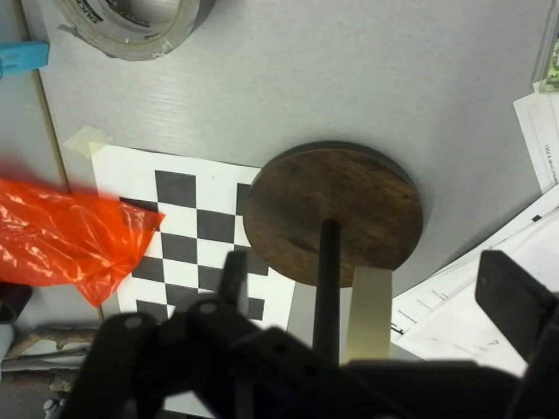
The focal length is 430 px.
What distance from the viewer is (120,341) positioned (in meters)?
0.100

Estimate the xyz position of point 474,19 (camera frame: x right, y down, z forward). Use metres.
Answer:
(0.136, -0.133, 0.299)

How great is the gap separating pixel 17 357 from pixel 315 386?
69.8 centimetres

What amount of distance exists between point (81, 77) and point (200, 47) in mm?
113

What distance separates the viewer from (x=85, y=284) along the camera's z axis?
19.48 inches

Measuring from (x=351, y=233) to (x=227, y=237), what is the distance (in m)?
0.133

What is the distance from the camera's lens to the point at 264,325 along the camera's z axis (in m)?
0.534

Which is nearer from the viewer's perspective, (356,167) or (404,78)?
(404,78)

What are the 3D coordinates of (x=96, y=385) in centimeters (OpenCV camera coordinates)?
(-3.8, 3.6, 8.8)

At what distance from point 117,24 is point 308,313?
36.0cm

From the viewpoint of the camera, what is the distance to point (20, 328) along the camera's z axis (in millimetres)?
601

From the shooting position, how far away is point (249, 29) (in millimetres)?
325

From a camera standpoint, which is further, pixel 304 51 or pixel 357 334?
pixel 304 51

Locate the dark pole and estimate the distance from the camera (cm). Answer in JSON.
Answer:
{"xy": [328, 274], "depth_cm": 34.7}

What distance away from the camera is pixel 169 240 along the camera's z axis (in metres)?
0.469

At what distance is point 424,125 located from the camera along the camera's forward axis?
0.350m

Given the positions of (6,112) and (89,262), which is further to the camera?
(89,262)

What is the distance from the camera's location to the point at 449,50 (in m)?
0.313
